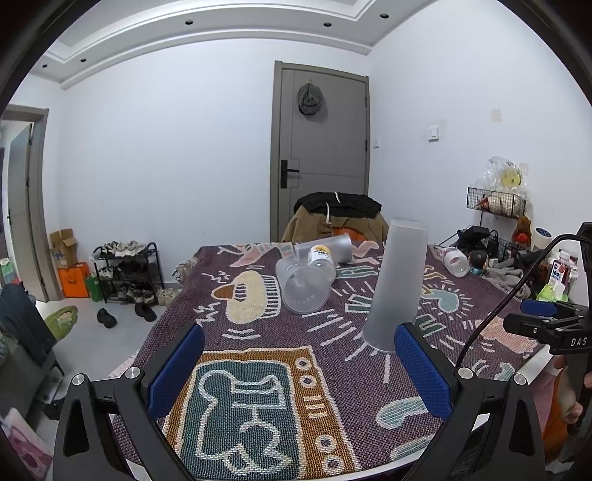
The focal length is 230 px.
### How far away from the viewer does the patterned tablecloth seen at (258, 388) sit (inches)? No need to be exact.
9 inches

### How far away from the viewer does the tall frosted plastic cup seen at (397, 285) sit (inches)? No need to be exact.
11 inches

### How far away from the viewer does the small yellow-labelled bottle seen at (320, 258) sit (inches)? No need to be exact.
20 inches

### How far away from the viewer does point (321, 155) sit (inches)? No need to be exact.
72 inches

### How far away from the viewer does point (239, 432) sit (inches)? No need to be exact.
7 inches

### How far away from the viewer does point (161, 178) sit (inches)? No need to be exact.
62 inches

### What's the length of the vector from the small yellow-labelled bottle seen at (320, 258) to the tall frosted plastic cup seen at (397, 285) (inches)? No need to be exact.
9 inches

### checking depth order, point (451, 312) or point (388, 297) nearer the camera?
point (388, 297)

